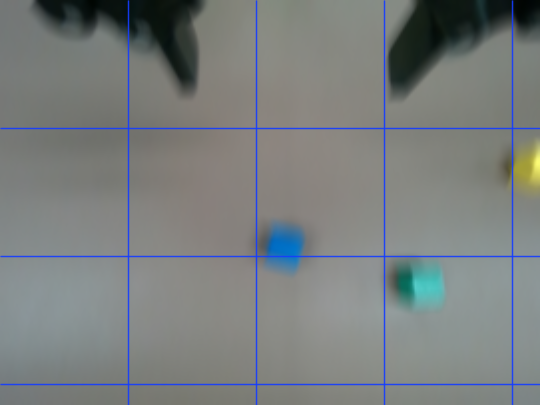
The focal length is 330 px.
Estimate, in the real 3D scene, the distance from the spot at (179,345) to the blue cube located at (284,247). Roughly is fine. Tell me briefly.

Looks like 23 centimeters.

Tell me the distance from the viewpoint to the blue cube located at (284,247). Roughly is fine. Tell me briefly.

48 centimeters from the camera.

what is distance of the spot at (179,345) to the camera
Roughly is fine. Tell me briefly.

Close to 51 centimeters.

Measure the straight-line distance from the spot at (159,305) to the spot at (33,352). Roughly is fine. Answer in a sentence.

The distance is about 20 centimeters.

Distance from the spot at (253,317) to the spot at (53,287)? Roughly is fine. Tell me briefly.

Roughly 32 centimeters in a straight line.

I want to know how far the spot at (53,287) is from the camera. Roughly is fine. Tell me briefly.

51 centimeters or so.

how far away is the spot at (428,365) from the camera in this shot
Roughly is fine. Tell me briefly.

About 52 centimeters from the camera.

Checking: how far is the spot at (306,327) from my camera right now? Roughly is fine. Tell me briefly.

52 centimeters, roughly.

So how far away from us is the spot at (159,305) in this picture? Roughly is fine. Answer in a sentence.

It's 52 centimeters away.

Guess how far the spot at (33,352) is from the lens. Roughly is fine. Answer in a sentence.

Its depth is about 50 centimeters.

